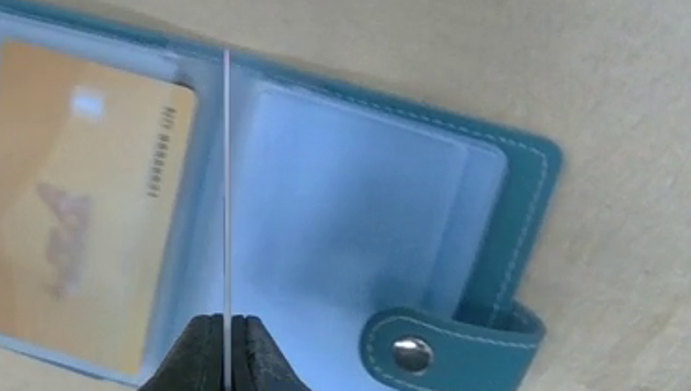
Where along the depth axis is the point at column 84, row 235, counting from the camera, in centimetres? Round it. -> roughly 21 centimetres
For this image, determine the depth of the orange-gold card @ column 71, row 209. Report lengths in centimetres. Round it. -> roughly 21 centimetres
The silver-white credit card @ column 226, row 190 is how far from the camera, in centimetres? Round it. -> roughly 20 centimetres
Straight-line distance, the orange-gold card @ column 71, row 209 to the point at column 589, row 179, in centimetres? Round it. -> roughly 13 centimetres
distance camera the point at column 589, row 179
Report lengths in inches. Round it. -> roughly 8 inches
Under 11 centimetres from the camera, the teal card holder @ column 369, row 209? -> no
